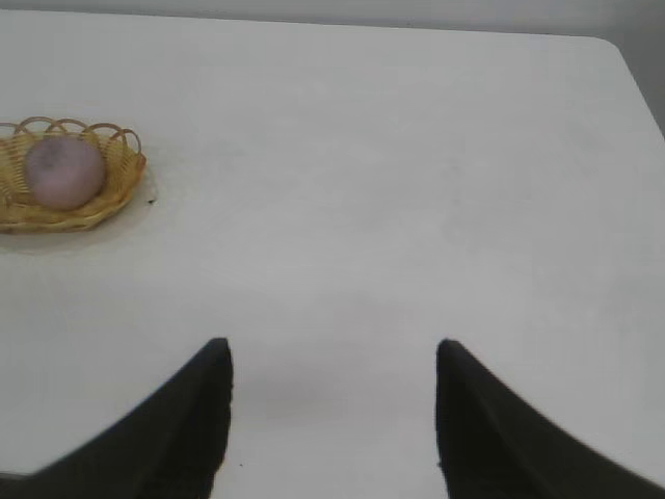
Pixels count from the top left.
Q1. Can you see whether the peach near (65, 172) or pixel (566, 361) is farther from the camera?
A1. the peach near (65, 172)

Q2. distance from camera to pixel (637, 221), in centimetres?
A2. 45.8 cm

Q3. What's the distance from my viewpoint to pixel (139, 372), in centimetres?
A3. 37.2 cm

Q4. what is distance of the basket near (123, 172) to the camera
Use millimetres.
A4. 470 mm

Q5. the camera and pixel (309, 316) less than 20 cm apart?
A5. nope

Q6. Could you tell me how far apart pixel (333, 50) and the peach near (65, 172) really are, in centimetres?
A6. 34.9 cm

